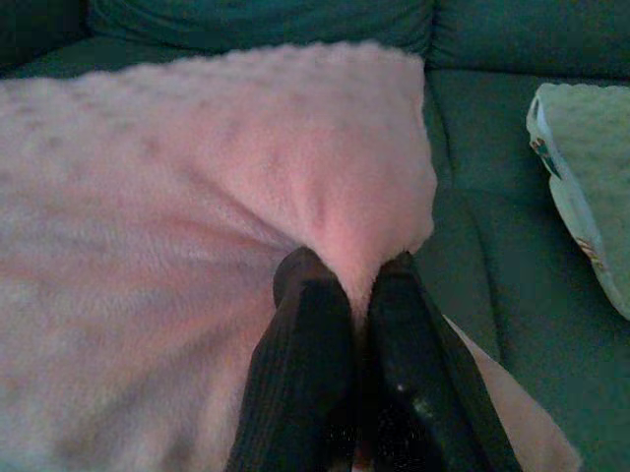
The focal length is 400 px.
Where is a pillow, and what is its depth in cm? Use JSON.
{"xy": [213, 27], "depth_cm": 53.8}
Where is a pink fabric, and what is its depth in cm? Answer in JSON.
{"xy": [160, 186], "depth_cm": 10.5}
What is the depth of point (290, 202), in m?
0.09
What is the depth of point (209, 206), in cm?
10.2
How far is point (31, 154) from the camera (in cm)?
11.6
